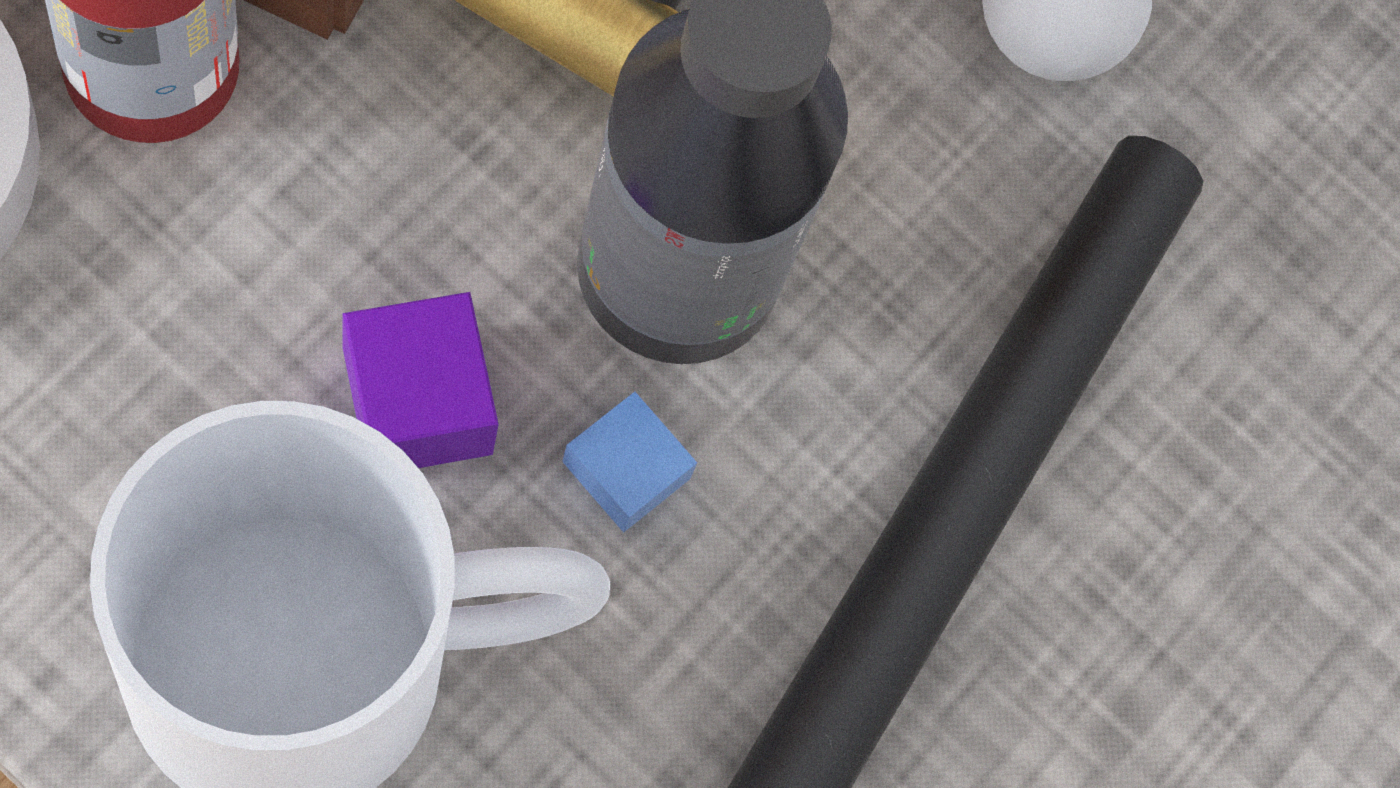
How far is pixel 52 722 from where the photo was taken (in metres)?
0.636

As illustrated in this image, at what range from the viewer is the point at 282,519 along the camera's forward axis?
654 millimetres

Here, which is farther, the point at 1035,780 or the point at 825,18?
the point at 1035,780

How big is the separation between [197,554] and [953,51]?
0.239 m

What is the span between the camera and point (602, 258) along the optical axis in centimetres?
65.1

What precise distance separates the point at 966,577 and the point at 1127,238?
98mm

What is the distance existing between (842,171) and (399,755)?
0.193 m

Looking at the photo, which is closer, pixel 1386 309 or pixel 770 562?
pixel 770 562

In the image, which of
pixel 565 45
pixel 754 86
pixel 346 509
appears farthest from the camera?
pixel 565 45

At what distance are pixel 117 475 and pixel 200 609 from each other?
0.040 meters

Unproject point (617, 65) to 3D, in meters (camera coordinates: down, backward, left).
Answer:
(-0.083, -0.684, 0.021)

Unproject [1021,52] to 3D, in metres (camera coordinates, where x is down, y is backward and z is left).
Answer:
(-0.088, -0.697, -0.083)

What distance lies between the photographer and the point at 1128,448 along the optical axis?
2.270 feet

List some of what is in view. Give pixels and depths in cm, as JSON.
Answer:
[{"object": "bottle", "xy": [710, 175], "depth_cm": 58.3}]

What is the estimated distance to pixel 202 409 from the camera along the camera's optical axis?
66.4 cm

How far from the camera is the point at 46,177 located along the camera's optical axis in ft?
2.225

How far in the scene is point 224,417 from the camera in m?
0.575

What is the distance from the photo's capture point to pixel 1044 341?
2.200ft
